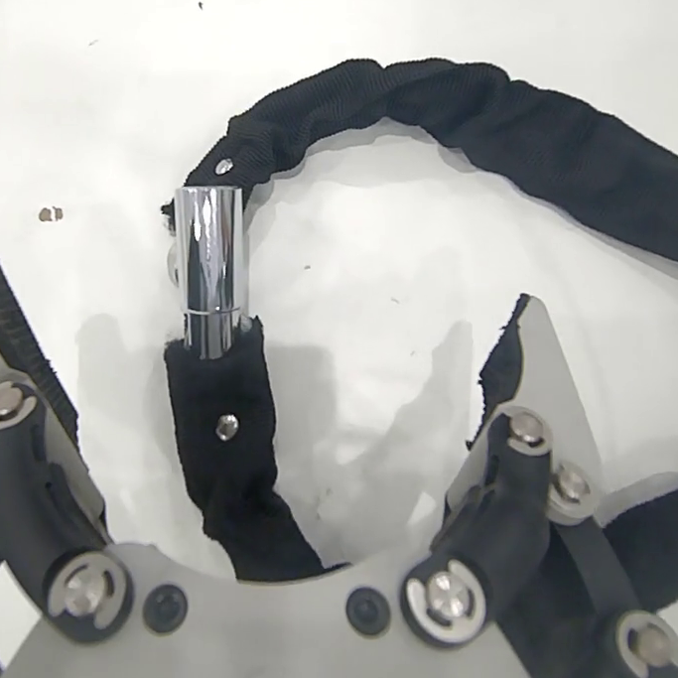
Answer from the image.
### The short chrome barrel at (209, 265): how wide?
Approximately 20 mm.

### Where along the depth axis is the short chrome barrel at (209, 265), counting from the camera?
Its depth is about 129 mm.

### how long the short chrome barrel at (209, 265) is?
I'd say 47 mm.

